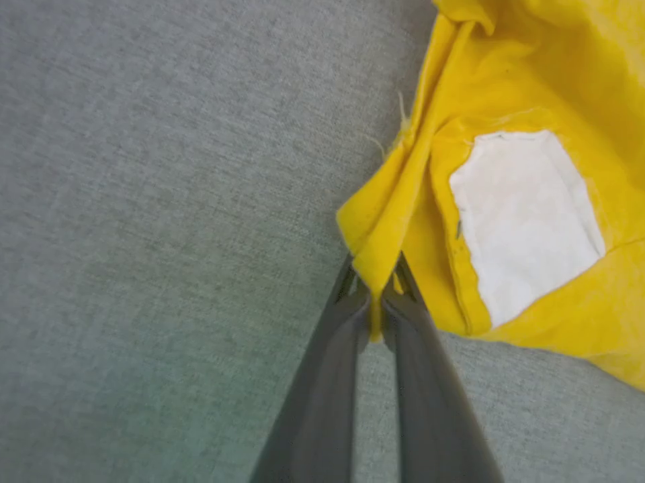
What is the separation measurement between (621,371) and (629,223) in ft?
0.20

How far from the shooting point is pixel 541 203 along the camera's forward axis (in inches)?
4.36

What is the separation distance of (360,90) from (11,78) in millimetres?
103

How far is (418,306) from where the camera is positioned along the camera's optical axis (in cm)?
7.9

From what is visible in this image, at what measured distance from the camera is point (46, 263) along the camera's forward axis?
3.85 inches

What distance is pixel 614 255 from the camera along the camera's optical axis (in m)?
0.12

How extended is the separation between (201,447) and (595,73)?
18.4cm

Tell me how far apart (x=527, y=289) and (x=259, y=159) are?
10.1cm

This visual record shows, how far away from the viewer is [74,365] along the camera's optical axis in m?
0.10

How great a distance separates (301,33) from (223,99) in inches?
1.39

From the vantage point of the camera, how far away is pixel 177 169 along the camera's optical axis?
4.02 inches

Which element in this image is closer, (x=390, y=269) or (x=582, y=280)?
(x=390, y=269)

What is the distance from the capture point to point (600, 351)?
0.12 m

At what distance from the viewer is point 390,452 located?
108mm

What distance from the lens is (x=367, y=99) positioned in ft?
0.36

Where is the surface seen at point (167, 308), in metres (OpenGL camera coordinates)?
(-0.044, -0.019, -0.101)

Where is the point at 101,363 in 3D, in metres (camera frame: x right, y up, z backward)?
(-0.061, -0.034, -0.099)

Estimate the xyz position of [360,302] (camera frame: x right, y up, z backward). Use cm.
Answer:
(1.0, -1.5, -8.1)

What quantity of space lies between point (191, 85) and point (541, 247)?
5.08 inches
